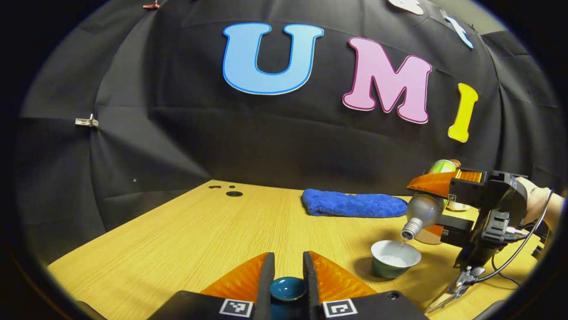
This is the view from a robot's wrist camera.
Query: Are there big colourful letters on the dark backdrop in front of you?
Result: Yes, there are.
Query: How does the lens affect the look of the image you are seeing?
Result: It gives a wide fisheye view with curved distortion and dark corners.
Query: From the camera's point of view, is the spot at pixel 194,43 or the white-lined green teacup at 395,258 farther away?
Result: The spot at pixel 194,43.
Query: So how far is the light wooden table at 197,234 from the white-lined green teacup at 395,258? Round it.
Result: Approximately 0.34 metres.
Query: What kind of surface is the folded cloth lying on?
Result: A light wooden table.
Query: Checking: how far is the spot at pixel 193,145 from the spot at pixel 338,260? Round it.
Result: Approximately 0.61 metres.
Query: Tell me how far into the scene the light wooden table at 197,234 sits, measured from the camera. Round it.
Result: Approximately 0.29 metres.
